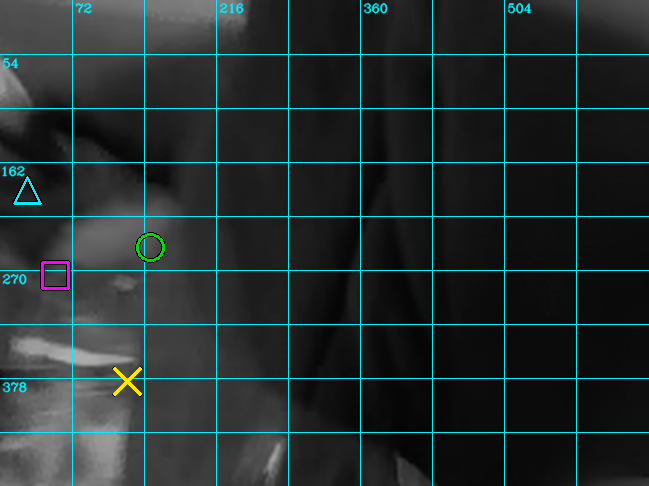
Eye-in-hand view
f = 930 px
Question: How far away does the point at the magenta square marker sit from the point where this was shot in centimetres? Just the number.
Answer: 17.8

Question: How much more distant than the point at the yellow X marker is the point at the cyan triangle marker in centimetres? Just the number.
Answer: 3.9

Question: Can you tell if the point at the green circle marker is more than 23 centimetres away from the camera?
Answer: no

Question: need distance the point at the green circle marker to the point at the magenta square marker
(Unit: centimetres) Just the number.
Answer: 1.8

